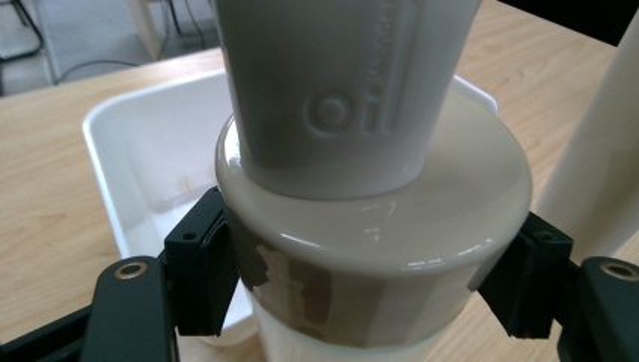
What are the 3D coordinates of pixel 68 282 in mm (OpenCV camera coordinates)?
(-163, 66, 210)

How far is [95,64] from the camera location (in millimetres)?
1516

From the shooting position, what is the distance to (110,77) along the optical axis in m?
0.370

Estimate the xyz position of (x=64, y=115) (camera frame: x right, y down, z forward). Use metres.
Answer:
(-0.254, -0.066, 0.322)

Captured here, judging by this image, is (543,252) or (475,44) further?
(475,44)

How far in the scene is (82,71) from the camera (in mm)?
1472

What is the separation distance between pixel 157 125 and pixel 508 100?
38.1 cm

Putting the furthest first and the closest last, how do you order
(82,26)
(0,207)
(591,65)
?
1. (82,26)
2. (591,65)
3. (0,207)

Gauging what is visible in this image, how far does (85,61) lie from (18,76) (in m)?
0.257

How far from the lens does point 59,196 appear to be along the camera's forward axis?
10.06 inches

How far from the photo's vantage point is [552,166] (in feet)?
1.033

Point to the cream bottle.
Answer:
[362,227]

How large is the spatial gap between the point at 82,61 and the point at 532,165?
1869mm

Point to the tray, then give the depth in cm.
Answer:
(142,151), 21.8 cm

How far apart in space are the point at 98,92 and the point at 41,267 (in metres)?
0.209

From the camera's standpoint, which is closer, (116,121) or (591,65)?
(116,121)

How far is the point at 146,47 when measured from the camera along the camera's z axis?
1.594 metres

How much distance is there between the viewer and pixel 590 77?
0.439 metres

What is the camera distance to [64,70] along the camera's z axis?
4.800 ft
